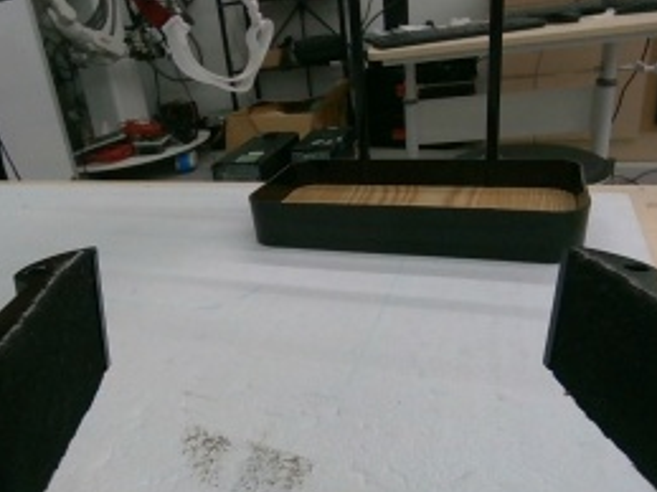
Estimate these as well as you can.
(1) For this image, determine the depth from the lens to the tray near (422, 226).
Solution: roughly 12.6 inches
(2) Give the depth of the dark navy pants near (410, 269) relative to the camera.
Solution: not in this picture
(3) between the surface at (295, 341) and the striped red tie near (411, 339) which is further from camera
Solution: not visible
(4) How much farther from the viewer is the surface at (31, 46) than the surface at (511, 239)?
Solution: roughly 70.4 inches
